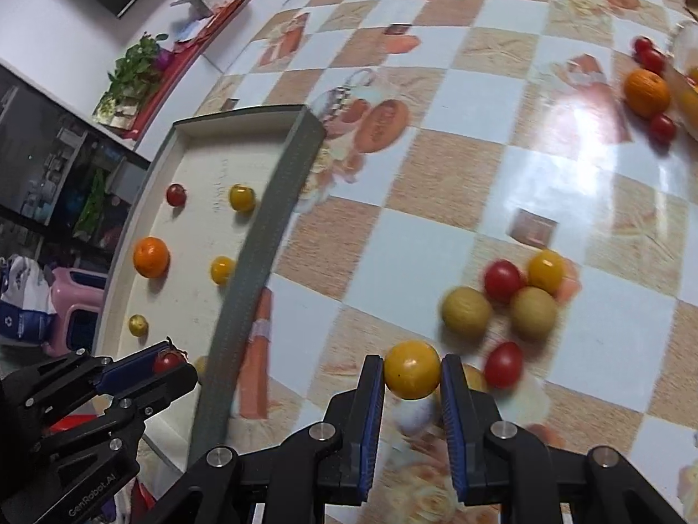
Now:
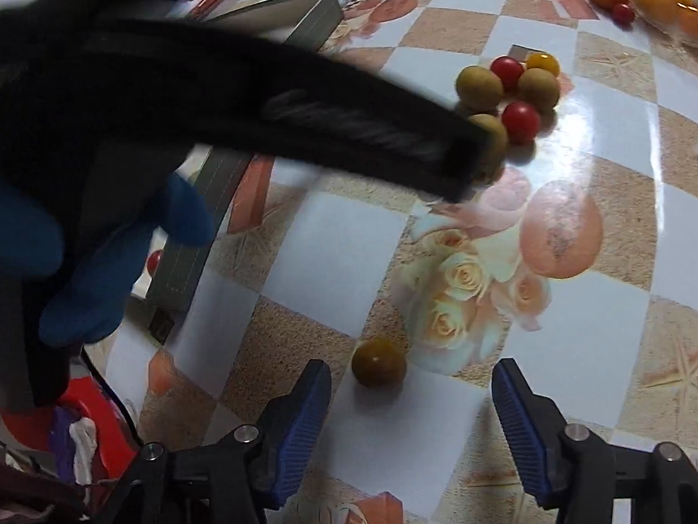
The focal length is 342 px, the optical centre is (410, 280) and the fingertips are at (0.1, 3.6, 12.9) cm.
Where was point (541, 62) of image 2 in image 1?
[542, 273]
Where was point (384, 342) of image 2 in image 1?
out of view
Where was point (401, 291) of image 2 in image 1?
[383, 505]
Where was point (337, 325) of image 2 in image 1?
[337, 517]
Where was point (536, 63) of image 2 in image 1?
[536, 275]
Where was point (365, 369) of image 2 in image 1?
out of view
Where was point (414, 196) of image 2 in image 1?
[395, 430]
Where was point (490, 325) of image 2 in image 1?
out of view
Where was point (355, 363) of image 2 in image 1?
out of view
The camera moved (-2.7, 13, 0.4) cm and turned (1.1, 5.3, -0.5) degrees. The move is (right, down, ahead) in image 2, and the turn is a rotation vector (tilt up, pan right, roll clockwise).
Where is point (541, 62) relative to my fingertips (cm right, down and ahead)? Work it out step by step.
Same point in image 1: (542, 273)
Lens distortion: too large to triangulate
Estimated depth ≈ 16.2 cm
Right of the camera ≈ 7.8 cm
Down from the camera ≈ -13.0 cm
Offset = (right, down, depth) − fingertips = (7.8, -13.0, 16.2) − (0.1, 3.6, 12.9) = (7.7, -16.6, 3.3) cm
Between the fingers? no
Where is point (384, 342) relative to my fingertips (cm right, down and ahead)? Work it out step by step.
Same point in image 1: out of view, so can't triangulate
Estimated depth ≈ 14.0 cm
Right of the camera = (x − centre x) × depth ÷ focal length = (384 − 410) × 14.0 ÷ 342 = -1.1 cm
Down from the camera = (y − centre y) × depth ÷ focal length = (342 − 280) × 14.0 ÷ 342 = 2.5 cm
Offset = (right, down, depth) − fingertips = (-1.1, 2.5, 14.0) − (0.1, 3.6, 12.9) = (-1.2, -1.1, 1.1) cm
Between the fingers? maybe
